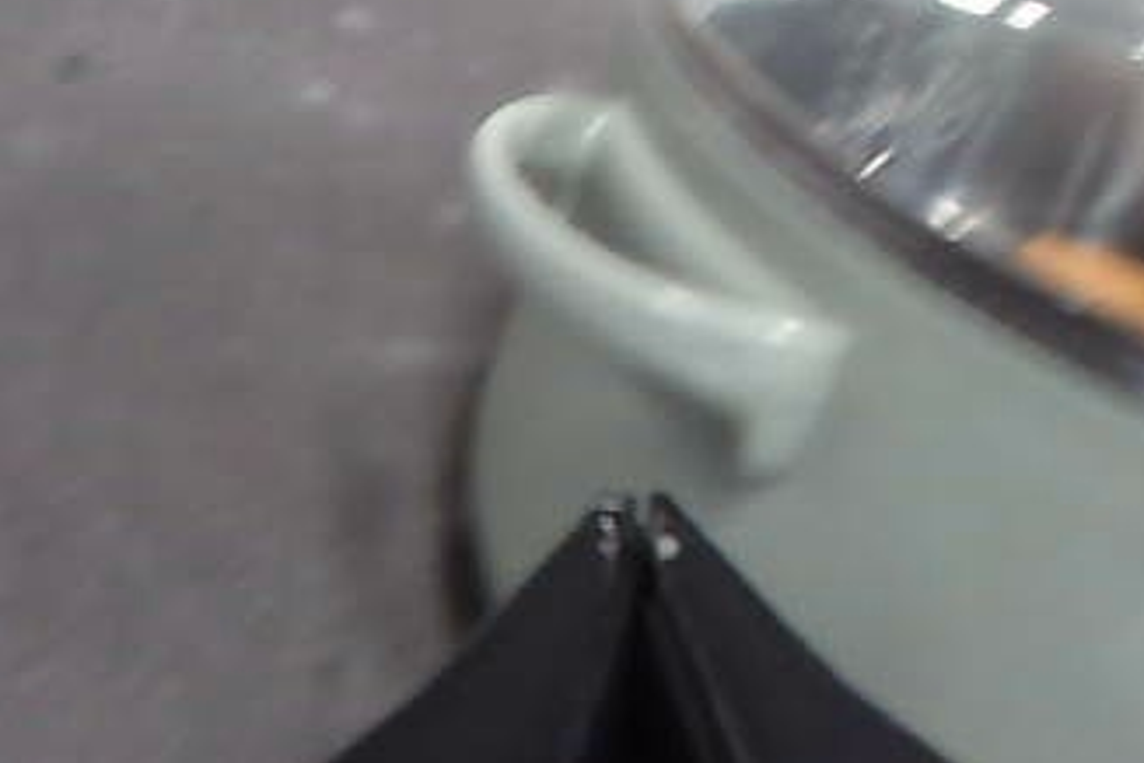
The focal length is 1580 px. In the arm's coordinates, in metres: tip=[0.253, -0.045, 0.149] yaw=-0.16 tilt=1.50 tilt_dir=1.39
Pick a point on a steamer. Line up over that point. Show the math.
Steamer: pixel (995, 540)
Where the gripper would land: below the picture
Offset right in the picture ≈ 0.064 m
Offset up in the picture ≈ 0.077 m
Picture right, in the arm's axes = (cos(yaw), sin(yaw)) = (cos(-0.16), sin(-0.16)) = (0.987, -0.159)
Picture up, in the arm's axes = (-sin(yaw), cos(yaw)) = (0.159, 0.987)
Move = offset right × picture right + offset up × picture up = 0.064 × (0.987, -0.159) + 0.077 × (0.159, 0.987) = (0.075, 0.066) m
New position = tip + move = (0.253, -0.045) + (0.075, 0.066) = (0.328, 0.021) m
Distance to move = √(0.075² + 0.066²) = 0.100 m
Lined up before the move (within 0.02 m)? 0.100 ≥ 0.02, so no
